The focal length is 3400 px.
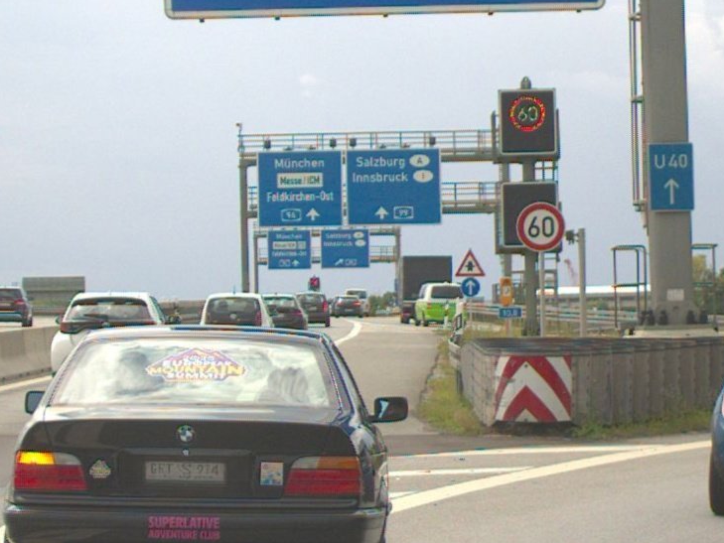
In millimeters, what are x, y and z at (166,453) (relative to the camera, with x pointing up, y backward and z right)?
(-742, -13934, -803)

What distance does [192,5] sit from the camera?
44.2m

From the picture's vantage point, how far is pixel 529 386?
34.9 meters

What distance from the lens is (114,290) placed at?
50944 millimetres

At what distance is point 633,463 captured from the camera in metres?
30.5

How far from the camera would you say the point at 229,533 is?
13738 mm

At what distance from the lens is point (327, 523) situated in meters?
13.9

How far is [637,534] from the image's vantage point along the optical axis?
21589 mm

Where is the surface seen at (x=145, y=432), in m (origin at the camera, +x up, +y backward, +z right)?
(-0.66, -13.98, -0.89)

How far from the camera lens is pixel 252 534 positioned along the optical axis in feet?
45.3

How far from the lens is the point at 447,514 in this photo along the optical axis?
23.3 meters
